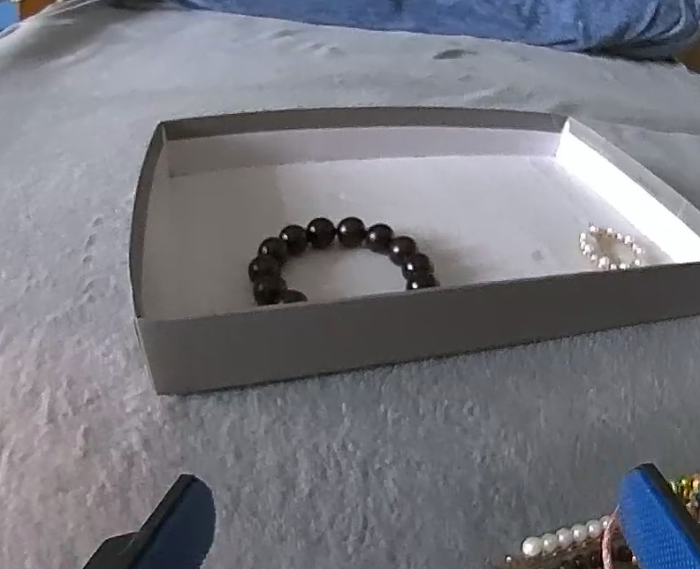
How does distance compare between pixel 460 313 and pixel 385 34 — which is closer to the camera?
pixel 460 313

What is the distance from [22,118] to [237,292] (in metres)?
0.330

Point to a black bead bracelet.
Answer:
[330,260]

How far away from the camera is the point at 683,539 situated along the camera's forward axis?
71 mm

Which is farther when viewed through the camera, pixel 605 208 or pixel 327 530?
pixel 605 208

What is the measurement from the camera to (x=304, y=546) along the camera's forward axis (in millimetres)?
143

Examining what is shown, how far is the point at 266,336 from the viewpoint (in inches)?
6.91

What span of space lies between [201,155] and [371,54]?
374 mm

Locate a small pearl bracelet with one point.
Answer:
[613, 248]

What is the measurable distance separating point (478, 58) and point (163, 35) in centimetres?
43.4

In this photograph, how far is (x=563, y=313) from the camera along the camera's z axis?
21.0 centimetres

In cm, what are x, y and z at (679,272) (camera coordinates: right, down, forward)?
(14.9, -0.8, 21.5)

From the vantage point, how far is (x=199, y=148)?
31.7 cm

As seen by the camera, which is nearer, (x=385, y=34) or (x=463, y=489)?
(x=463, y=489)

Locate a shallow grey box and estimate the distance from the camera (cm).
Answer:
(445, 326), 19.5 cm

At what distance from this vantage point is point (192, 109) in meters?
0.430

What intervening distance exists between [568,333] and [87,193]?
27.7 centimetres

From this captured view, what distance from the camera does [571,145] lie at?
370 mm

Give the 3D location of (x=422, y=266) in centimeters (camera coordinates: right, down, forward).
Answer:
(3.2, -0.8, 24.0)

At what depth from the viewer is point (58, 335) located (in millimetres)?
206
